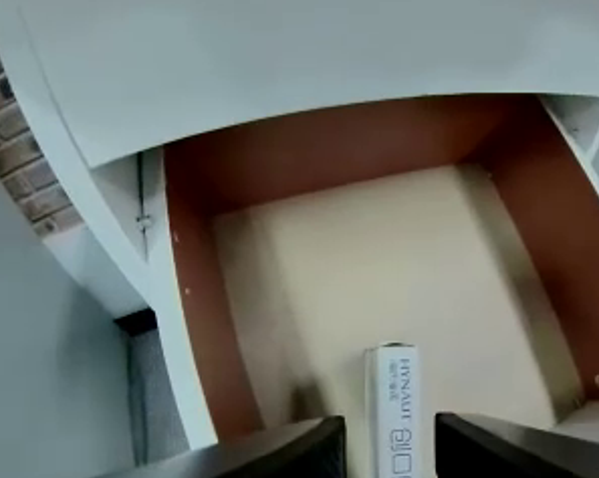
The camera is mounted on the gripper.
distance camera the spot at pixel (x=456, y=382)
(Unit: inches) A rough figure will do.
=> 8
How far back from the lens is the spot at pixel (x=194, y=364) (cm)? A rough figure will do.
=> 12
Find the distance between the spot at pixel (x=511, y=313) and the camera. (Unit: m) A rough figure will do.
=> 0.21
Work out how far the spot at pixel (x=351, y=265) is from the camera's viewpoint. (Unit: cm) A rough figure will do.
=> 24
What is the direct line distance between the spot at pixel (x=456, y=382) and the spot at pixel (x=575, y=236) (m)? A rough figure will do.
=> 0.15
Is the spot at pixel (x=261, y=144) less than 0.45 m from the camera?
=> yes
